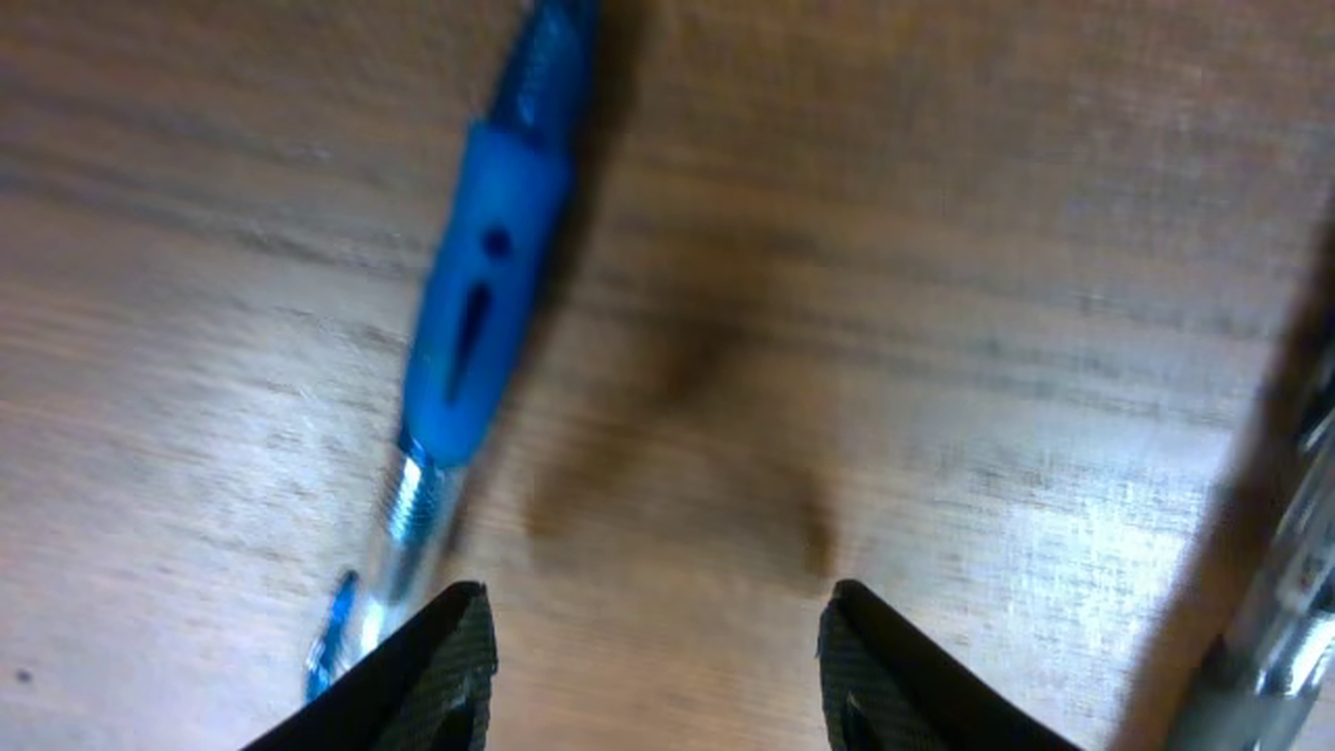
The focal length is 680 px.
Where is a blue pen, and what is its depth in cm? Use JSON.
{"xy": [512, 188], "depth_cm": 7.2}
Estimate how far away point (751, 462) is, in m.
0.09
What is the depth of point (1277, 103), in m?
0.07
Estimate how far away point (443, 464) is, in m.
0.09
